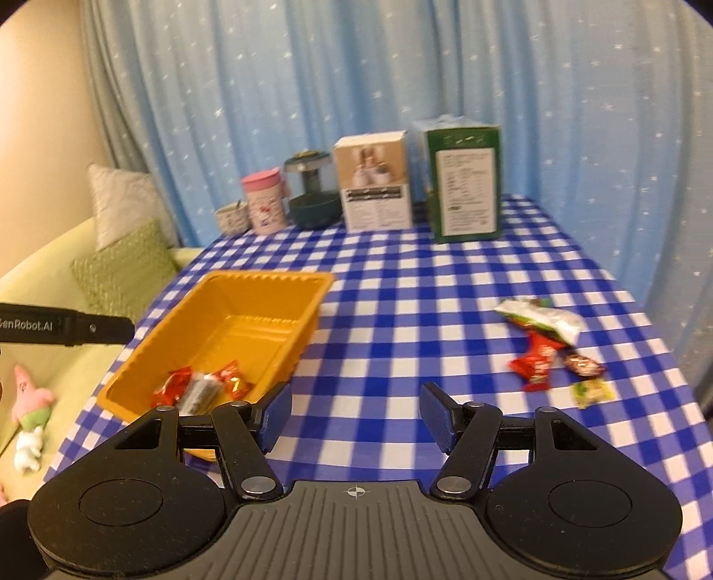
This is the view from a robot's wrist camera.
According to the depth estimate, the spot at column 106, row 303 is one hundred three centimetres from the camera.
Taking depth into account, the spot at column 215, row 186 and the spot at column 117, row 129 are seventy centimetres apart.
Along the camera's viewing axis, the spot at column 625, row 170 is fifty-nine centimetres out.
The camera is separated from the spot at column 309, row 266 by fifty-nine centimetres.
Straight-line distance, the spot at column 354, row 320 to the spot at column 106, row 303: one hundred twelve centimetres.
